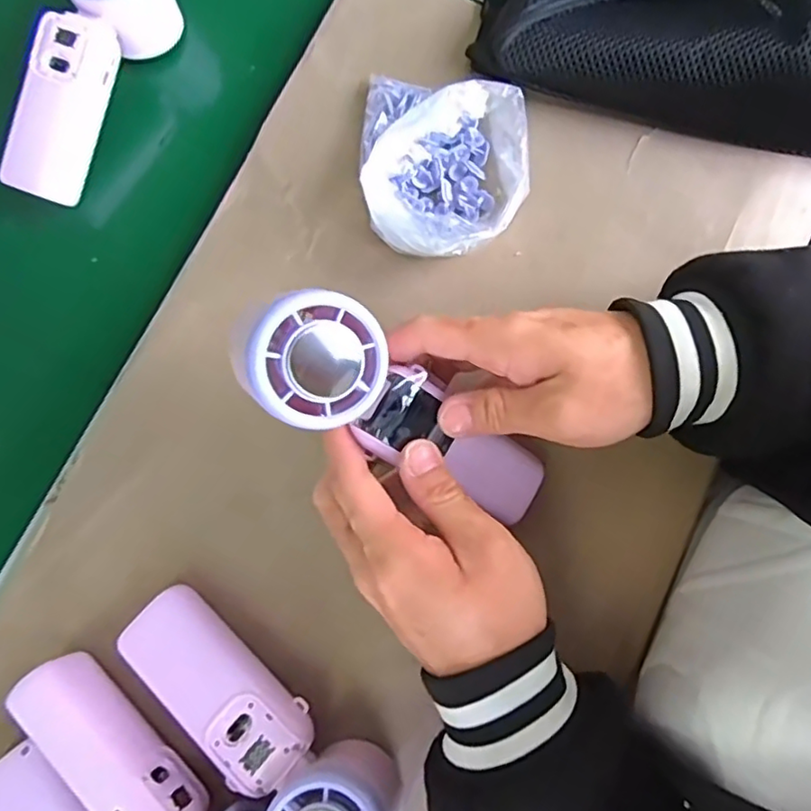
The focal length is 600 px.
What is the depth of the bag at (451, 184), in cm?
35.8
